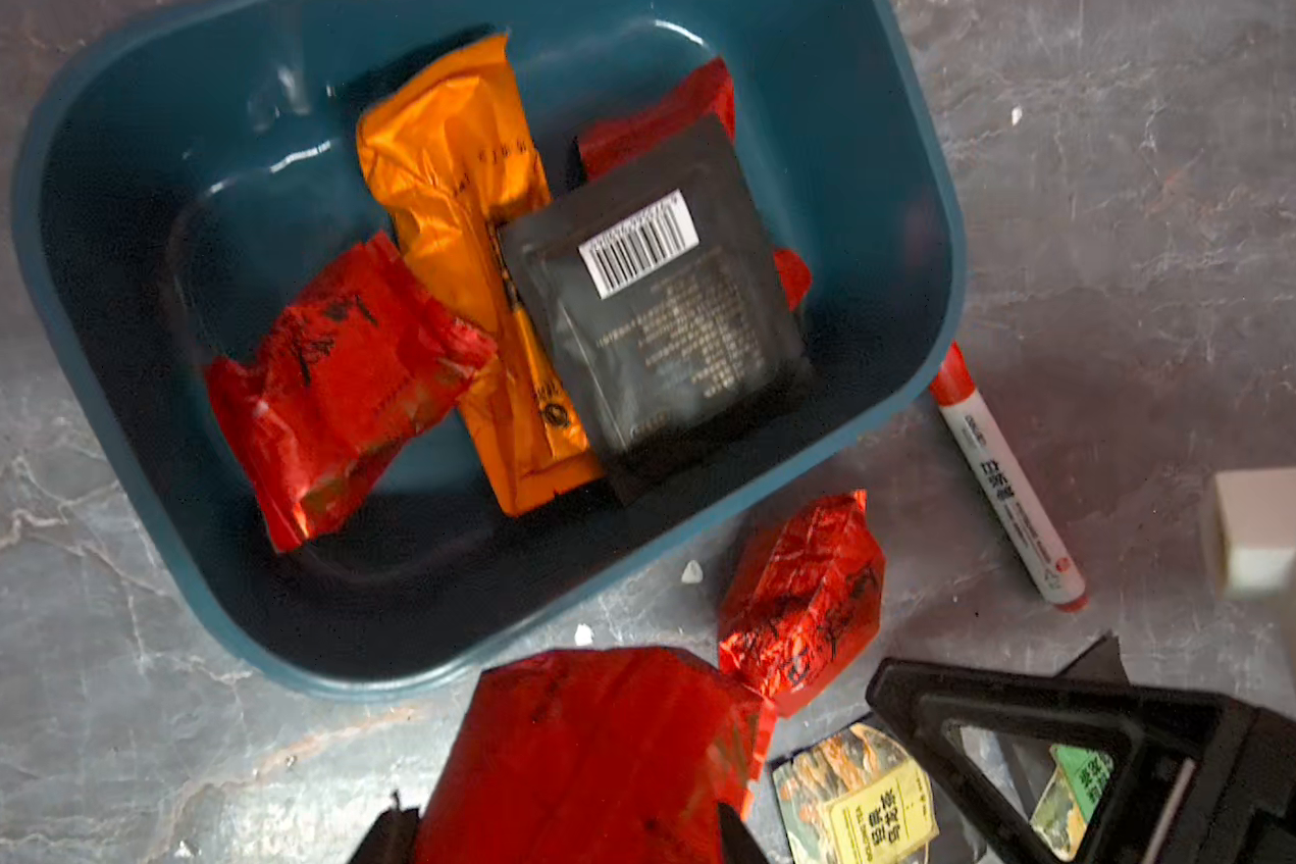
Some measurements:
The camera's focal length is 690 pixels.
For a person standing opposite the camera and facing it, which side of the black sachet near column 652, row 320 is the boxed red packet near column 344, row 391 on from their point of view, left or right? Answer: Right.
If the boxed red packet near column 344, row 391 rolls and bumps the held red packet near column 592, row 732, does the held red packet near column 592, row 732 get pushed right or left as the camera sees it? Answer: Right.
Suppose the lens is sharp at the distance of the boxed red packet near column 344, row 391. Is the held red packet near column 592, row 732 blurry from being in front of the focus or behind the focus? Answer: In front of the focus.
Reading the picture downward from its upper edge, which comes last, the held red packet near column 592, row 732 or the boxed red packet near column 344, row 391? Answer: The held red packet.
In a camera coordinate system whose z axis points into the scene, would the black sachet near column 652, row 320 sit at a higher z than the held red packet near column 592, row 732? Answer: Yes.
